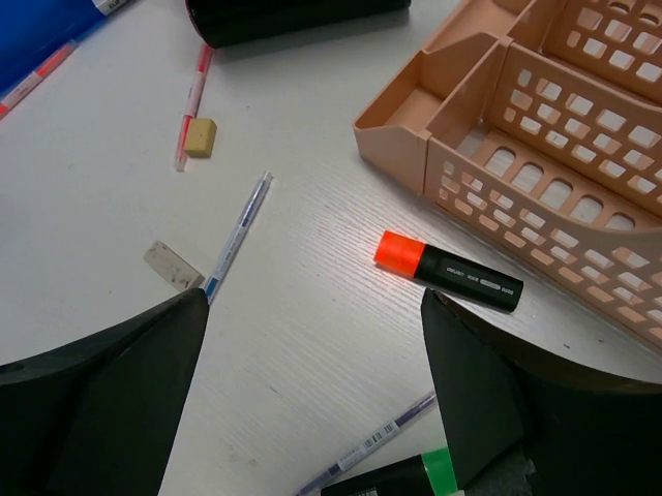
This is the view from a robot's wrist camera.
Lateral shift needed to align the end effector with the orange highlighter at (447,272) in inches? -> Right by 3.5 inches
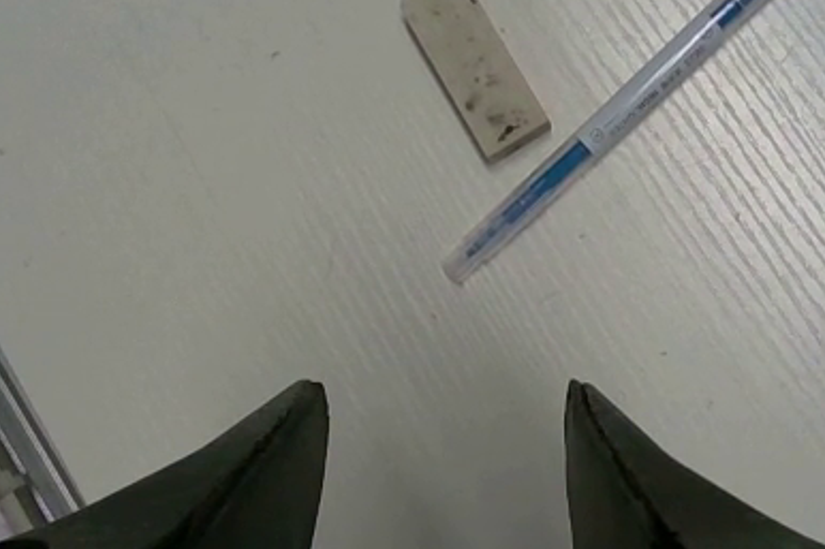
Lateral shift needed to align the end effector with the blue pen at (650,84) in inches? -> Right by 2.1 inches
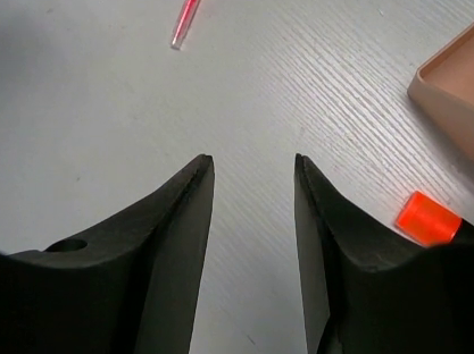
Lateral shift needed to align the end effector with the orange-capped marker at (429,218) in inches? -> Right by 4.1 inches
